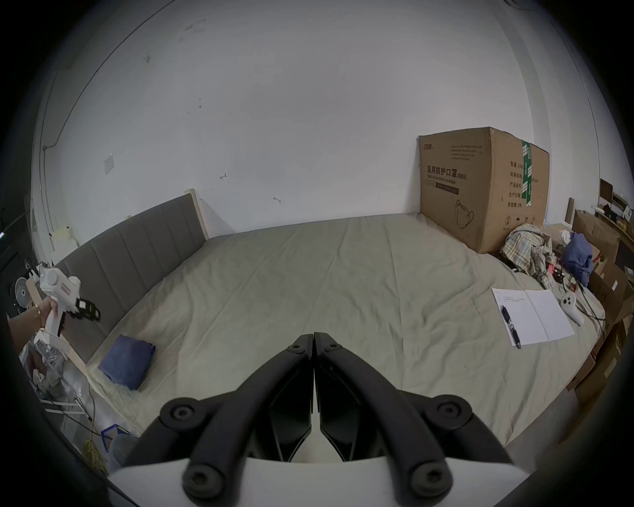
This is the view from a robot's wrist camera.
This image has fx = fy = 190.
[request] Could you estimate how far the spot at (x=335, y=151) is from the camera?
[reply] 98 cm.
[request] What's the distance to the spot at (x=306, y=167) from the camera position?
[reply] 103 cm.
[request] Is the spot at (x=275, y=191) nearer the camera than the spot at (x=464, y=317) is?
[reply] No.
